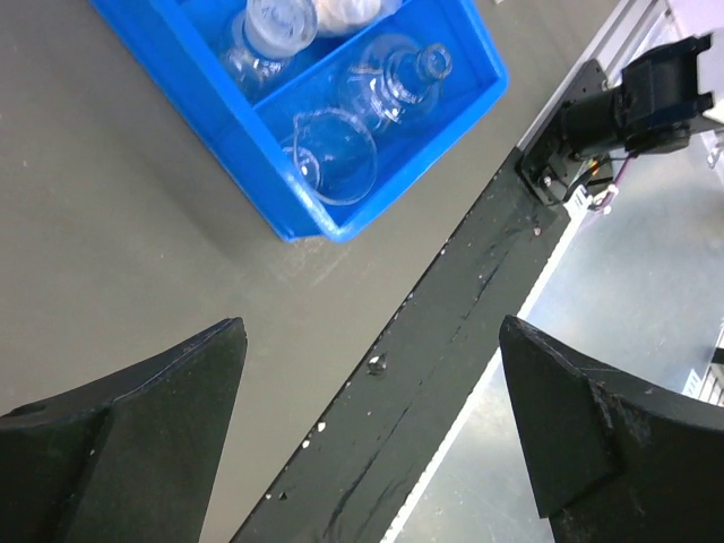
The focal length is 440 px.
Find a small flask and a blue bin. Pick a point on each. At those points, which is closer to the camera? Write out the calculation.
Small flask: pixel (390, 87), depth ≈ 30.4 cm
Blue bin: pixel (172, 34), depth ≈ 21.1 cm
Compare the depths: 21.1 < 30.4
Answer: blue bin
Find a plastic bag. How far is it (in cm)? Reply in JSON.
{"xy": [341, 17], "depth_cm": 30.1}
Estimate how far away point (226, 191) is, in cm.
30.7
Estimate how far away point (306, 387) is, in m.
0.339
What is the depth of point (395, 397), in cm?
37.9
